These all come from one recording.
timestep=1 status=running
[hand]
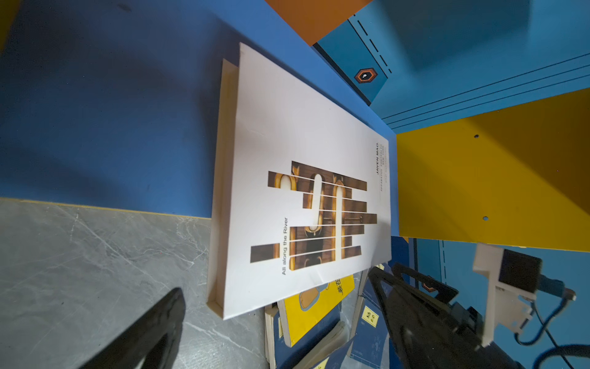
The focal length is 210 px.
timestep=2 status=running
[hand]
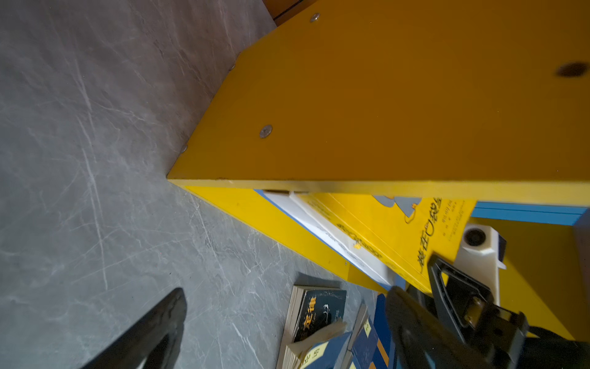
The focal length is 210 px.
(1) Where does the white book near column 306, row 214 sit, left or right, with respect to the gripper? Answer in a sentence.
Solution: For the white book near column 306, row 214, it's right.
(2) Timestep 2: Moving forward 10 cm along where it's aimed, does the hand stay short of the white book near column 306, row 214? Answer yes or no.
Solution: No
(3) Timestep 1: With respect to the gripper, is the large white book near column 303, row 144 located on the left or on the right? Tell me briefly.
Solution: Right, as far as I can tell.
